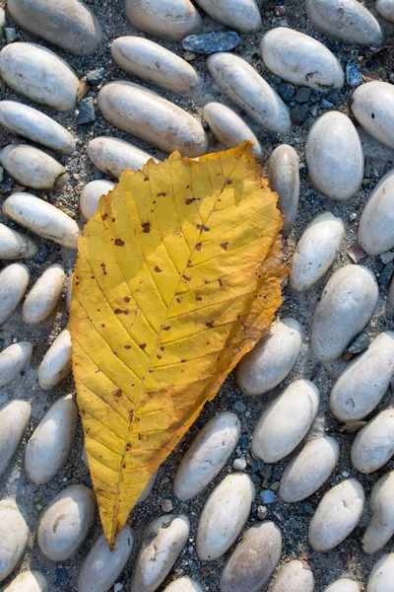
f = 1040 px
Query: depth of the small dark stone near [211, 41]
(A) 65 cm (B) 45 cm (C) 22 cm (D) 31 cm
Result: (B) 45 cm
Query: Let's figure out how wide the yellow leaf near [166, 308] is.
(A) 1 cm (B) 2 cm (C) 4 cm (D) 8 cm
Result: (D) 8 cm
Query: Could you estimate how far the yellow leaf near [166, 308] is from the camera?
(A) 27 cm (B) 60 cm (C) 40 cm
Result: (C) 40 cm
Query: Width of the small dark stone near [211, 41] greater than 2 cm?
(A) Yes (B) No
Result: (B) No
